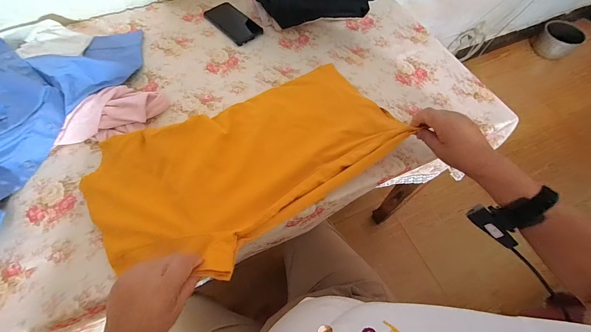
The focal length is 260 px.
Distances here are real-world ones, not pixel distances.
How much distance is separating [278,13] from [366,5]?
0.735 feet

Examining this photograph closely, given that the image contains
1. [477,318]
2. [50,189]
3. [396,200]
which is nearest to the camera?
[477,318]

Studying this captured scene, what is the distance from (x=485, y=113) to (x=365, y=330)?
51.0 centimetres

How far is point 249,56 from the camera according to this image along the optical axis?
605 millimetres

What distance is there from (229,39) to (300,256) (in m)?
0.55

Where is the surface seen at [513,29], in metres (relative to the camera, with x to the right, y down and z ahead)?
(1.625, -1.018, 1.903)

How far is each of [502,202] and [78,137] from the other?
741mm

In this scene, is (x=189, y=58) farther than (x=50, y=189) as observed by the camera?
Yes

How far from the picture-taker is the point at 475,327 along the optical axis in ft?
0.78

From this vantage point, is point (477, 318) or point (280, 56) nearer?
point (477, 318)

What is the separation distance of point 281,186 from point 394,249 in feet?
3.23

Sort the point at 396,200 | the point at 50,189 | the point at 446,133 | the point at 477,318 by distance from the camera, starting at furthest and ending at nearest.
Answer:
1. the point at 396,200
2. the point at 50,189
3. the point at 446,133
4. the point at 477,318

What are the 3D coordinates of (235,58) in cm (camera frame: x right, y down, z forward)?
(-14.0, -25.1, 59.8)

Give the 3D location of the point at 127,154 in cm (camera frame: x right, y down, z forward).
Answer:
(-29.5, -2.1, 44.8)

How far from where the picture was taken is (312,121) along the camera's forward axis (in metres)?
0.49

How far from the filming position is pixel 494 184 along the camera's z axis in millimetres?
380

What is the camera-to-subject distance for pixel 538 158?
1.59 m

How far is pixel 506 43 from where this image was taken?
2.06 m

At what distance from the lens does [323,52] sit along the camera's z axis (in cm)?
61.2

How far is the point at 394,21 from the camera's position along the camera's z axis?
26.47 inches

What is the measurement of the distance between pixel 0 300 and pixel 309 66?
26.21 inches

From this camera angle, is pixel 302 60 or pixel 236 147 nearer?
pixel 236 147

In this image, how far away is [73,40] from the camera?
604 millimetres
